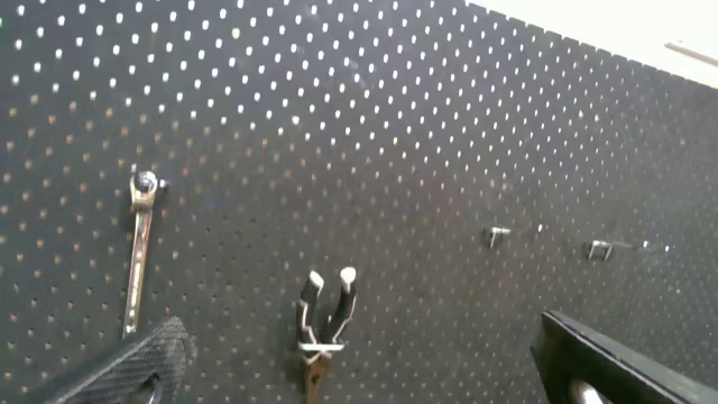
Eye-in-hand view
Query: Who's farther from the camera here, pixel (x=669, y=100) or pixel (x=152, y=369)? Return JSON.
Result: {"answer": "pixel (x=669, y=100)"}
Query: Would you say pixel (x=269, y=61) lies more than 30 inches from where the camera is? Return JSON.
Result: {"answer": false}
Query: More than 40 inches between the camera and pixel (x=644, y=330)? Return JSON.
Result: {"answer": false}
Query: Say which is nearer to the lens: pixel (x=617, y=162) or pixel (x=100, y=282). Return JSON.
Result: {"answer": "pixel (x=100, y=282)"}
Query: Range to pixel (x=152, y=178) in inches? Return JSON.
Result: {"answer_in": 12.5}
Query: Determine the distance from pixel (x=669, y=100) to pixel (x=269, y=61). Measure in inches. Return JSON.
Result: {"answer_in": 19.6}
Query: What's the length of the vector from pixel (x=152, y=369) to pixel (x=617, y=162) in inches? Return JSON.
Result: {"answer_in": 21.2}
